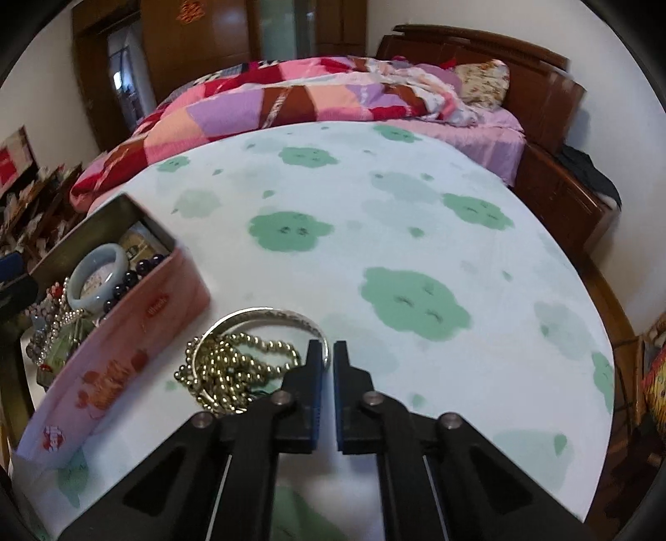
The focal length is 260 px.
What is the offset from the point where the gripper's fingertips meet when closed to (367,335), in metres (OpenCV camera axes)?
(0.022, -0.008, 0.008)

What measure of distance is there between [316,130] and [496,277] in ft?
0.940

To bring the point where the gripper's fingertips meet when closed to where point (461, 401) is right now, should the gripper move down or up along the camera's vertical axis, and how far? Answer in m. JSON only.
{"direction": "down", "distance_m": 0.025}

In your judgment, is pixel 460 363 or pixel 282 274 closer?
pixel 460 363

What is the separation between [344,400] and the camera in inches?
3.17

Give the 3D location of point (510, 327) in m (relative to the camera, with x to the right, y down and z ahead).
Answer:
(0.117, 0.028, 0.129)

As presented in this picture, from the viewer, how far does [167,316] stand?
12.7 centimetres

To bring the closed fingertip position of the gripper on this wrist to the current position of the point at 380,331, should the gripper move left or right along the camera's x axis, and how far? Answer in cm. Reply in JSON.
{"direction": "right", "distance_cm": 2.9}

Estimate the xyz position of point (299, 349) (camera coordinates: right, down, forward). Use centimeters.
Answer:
(-1.4, 3.5, 13.3)

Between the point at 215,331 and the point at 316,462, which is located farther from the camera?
the point at 215,331

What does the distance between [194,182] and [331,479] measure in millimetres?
299

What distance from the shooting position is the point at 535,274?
5.90 inches

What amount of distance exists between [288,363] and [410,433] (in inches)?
3.09

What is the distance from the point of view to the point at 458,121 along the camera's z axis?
2.591 ft

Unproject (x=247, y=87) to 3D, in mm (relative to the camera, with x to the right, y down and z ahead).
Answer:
(-293, -737, 714)

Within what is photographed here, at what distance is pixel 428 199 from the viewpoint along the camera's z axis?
205 millimetres

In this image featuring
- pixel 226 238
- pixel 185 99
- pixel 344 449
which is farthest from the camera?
pixel 185 99

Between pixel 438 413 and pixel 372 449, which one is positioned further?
pixel 438 413

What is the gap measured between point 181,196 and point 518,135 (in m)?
1.421

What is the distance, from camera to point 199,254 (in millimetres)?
180

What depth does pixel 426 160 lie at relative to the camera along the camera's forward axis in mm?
247

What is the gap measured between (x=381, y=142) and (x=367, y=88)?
2.491 feet

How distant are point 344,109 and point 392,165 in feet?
2.162

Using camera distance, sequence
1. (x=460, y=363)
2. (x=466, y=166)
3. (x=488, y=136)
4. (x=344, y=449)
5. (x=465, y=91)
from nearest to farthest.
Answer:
(x=344, y=449)
(x=460, y=363)
(x=466, y=166)
(x=488, y=136)
(x=465, y=91)

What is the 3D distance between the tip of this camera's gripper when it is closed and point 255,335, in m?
0.042

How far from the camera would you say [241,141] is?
11.76 inches

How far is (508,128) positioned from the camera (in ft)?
2.777
